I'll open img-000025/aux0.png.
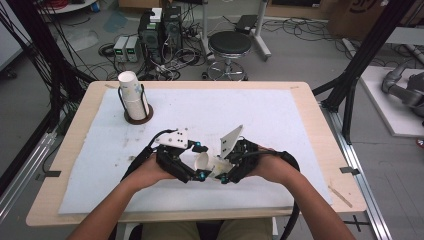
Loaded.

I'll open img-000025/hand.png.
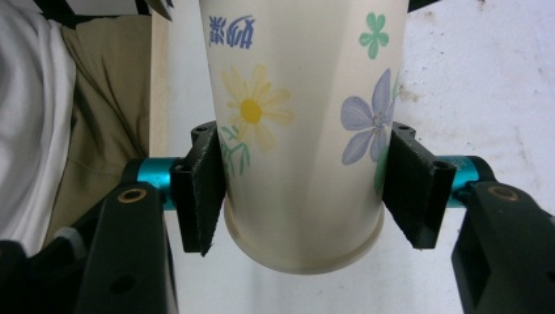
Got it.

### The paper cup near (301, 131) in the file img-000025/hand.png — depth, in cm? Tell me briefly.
About 7.6 cm from the camera.

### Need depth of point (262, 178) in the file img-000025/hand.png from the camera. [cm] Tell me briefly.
Around 8.5 cm.

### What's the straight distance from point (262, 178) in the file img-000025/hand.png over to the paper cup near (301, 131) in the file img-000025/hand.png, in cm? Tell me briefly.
Somewhere around 1.9 cm.

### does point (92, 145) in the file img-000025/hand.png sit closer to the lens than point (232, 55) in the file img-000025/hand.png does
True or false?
False

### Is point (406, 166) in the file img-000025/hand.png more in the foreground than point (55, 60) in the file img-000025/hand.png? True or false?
True

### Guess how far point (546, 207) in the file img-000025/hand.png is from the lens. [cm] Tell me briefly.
Its depth is about 20.4 cm.

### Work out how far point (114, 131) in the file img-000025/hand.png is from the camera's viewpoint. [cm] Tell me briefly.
Roughly 28.8 cm.

